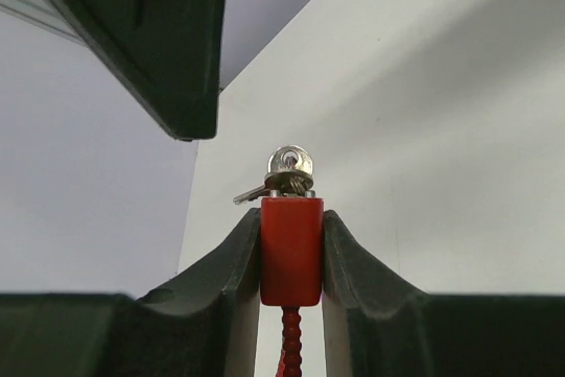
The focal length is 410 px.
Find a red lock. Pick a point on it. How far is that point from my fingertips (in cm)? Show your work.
Where the fingertips would meet: at (291, 216), depth: about 14.9 cm
Red lock: at (291, 221), depth: about 11.3 cm
Forward = object depth - fingertip depth = 11.3 - 14.9 = -3.6 cm
Right of the fingertips: about 0.1 cm
Down from the fingertips: about -0.3 cm
Distance = sqrt(forward^2 + right^2 + down^2) = sqrt((-3.6)^2 + 0.1^2 + (-0.3)^2) = 3.6 cm
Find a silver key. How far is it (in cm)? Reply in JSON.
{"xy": [289, 165], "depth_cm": 12.7}
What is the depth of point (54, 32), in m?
0.676
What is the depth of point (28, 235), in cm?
55.0
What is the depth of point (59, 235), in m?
0.573
